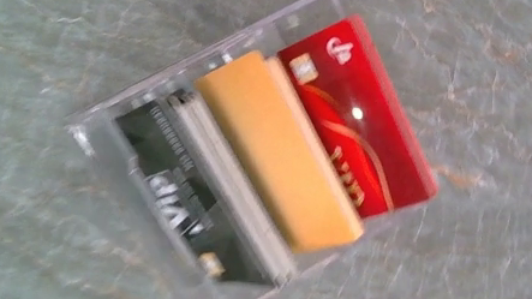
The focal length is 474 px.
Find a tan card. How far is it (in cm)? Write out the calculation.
Location: (279, 151)
Opposite edges: (232, 62), (326, 246)
Size in pixels = √((326 - 232)² + (246 - 62)²) = 207 px
Real size ≈ 8.8 cm
Distance = focal length × real size / size in pixels = 474 × 8.8 / 207 = 20.2 cm
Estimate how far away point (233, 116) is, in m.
0.196
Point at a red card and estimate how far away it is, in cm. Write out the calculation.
Location: (357, 126)
Opposite edges: (318, 33), (404, 206)
Size in pixels = √((404 - 318)² + (206 - 33)²) = 193 px
Real size ≈ 8.4 cm
Distance = focal length × real size / size in pixels = 474 × 8.4 / 193 = 20.6 cm
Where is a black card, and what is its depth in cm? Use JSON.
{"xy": [183, 194], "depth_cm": 19.6}
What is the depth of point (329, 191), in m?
0.197
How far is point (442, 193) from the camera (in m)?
0.294
